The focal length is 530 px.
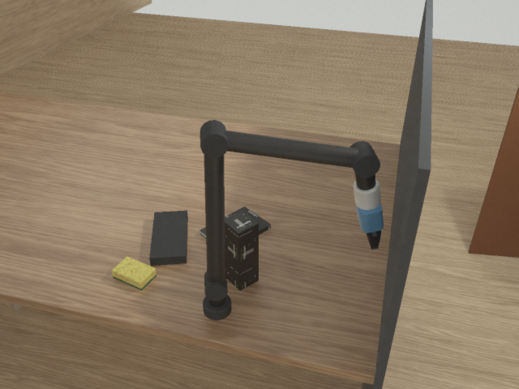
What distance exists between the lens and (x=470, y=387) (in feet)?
6.762

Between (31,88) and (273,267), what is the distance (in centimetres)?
354.3

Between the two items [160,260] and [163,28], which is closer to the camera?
[160,260]

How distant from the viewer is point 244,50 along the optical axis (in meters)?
5.012

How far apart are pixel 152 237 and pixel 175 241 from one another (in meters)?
0.075

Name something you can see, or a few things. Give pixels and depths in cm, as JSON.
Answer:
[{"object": "box", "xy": [241, 250], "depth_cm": 135.4}]

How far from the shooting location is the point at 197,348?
221.0 cm

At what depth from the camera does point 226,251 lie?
1.408m

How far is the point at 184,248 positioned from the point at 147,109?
2.672 metres

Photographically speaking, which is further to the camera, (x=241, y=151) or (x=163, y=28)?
(x=163, y=28)

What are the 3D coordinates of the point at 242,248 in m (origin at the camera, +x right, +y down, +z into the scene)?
(-0.042, 0.137, 1.354)

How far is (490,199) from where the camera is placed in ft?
8.172

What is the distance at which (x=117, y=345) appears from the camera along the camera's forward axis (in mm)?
2223

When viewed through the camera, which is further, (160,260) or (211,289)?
(160,260)

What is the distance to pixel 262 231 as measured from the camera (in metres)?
1.629

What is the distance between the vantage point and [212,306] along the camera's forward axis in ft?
4.400

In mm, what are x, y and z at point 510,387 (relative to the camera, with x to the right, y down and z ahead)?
(972, 749, 2061)

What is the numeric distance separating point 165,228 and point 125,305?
0.952 feet
